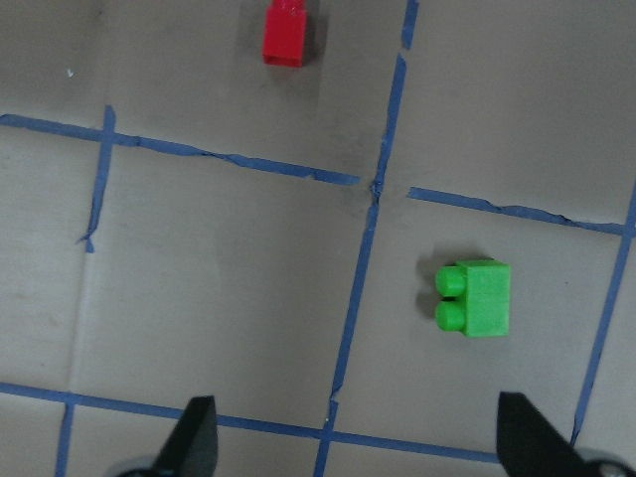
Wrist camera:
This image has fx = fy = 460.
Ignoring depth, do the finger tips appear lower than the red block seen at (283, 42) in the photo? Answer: yes
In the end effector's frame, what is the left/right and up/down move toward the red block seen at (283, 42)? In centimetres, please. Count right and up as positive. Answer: (-4.1, 18.8)
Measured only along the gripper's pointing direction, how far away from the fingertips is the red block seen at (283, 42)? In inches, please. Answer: 8.8
